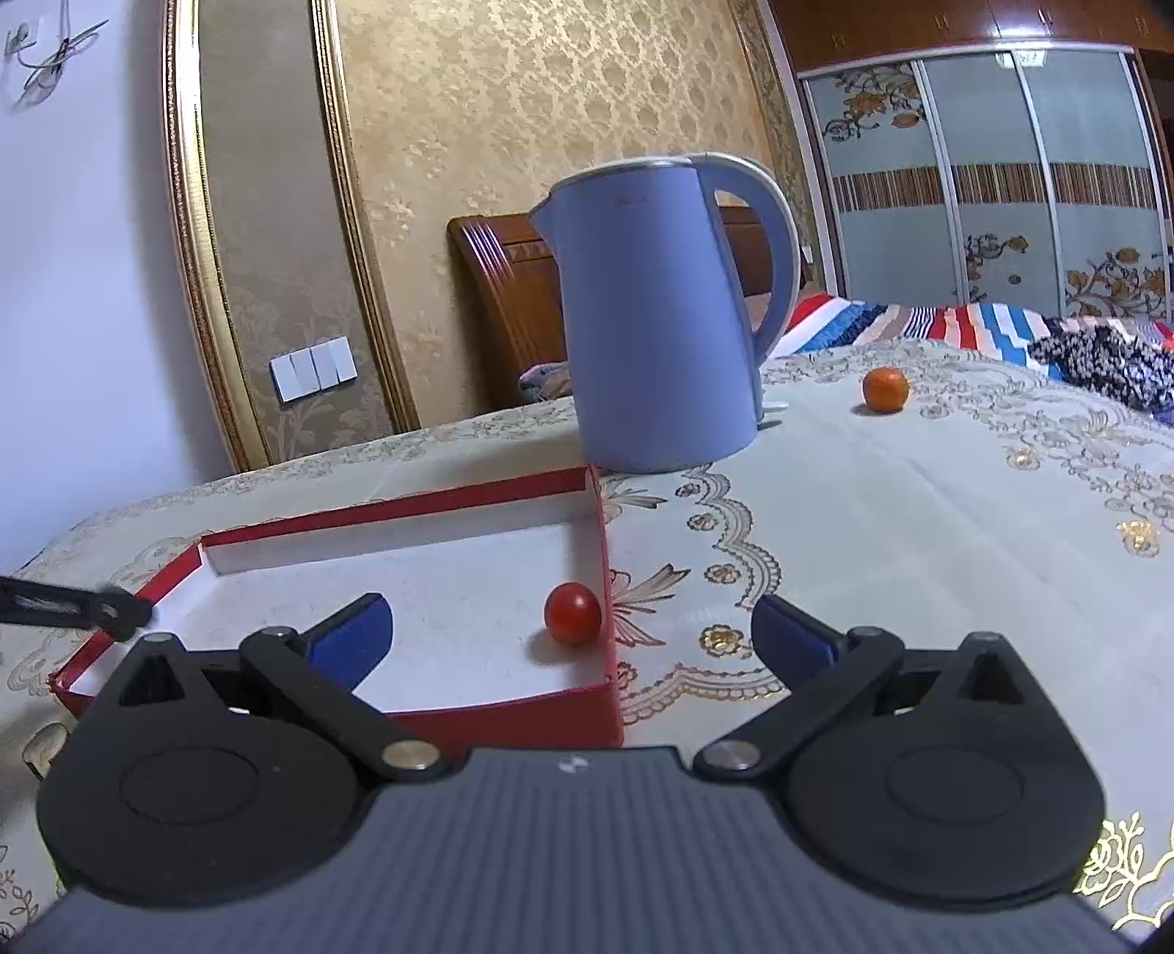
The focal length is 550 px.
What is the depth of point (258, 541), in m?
0.361
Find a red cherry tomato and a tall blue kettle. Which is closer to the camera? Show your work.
Red cherry tomato: pixel (572, 614), depth ≈ 22.5 cm
Tall blue kettle: pixel (666, 356), depth ≈ 38.7 cm
Depths: 22.5 < 38.7
Closer: red cherry tomato
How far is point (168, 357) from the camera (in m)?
0.878
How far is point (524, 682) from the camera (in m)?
0.217
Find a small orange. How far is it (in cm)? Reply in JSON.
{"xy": [886, 389], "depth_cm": 41.1}
